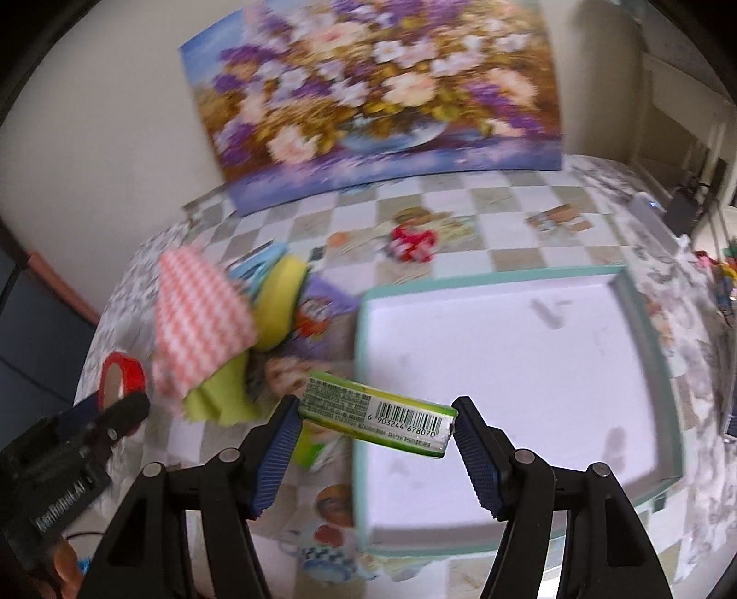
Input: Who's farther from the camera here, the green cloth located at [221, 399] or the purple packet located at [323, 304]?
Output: The purple packet
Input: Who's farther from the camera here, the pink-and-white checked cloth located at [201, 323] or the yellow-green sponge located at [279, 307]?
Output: The yellow-green sponge
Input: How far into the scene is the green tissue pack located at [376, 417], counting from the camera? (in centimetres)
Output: 10.4 centimetres
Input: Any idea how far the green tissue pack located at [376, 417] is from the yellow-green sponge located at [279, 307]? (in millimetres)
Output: 190 millimetres
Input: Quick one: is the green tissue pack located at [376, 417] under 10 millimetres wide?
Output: No
